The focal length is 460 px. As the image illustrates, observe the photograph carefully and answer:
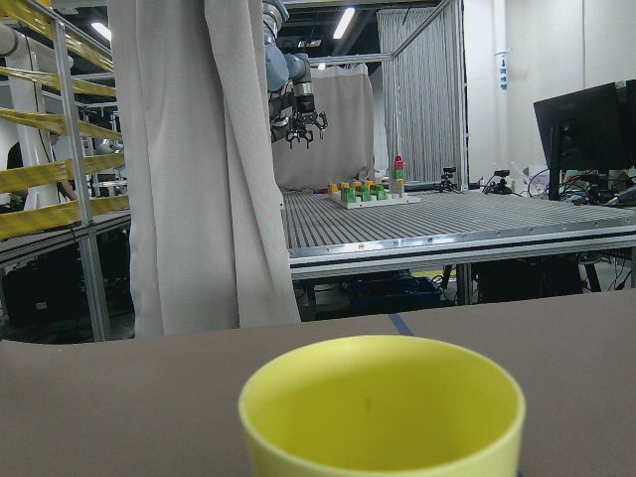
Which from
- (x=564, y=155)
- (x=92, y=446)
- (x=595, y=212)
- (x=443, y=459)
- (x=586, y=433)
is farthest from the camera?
(x=564, y=155)

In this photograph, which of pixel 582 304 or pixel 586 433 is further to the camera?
pixel 582 304

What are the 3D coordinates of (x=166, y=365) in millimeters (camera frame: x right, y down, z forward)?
(-123, 100, 373)

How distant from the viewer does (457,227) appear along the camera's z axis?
3.775ft

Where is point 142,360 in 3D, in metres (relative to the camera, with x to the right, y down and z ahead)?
(-0.147, 0.099, 0.386)

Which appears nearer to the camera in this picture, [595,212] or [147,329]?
[147,329]

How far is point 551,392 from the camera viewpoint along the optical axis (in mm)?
285

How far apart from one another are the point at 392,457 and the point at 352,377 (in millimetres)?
32

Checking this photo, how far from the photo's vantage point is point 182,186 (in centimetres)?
92.7

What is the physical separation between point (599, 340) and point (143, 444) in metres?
0.330

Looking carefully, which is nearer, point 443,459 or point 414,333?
point 443,459

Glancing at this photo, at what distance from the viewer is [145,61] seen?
2.958 ft

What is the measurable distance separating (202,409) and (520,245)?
36.97 inches

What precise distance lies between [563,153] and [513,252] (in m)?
1.155

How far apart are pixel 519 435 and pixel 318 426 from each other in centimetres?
6.8

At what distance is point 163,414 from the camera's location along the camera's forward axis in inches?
11.61

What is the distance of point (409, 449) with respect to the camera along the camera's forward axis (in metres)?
0.163

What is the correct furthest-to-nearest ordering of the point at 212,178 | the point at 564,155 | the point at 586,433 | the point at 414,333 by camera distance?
1. the point at 564,155
2. the point at 212,178
3. the point at 414,333
4. the point at 586,433

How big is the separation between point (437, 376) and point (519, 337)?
0.245 metres

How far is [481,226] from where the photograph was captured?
113.8 cm

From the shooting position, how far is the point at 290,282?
37.31 inches

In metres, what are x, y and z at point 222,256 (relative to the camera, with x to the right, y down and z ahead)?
(-0.202, 0.033, 0.971)

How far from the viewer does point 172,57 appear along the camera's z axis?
0.900 metres
